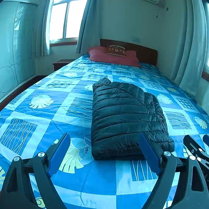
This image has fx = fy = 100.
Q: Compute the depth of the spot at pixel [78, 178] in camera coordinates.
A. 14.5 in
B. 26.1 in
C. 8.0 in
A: C
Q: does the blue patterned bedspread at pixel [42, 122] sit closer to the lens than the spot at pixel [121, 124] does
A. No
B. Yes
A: A
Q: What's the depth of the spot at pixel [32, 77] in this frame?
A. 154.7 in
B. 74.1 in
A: B
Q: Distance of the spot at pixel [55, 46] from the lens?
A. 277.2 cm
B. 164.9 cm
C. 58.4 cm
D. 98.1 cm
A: B
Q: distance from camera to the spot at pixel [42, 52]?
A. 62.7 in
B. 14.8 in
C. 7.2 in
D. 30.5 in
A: A
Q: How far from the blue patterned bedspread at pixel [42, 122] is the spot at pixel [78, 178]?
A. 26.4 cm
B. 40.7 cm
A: A
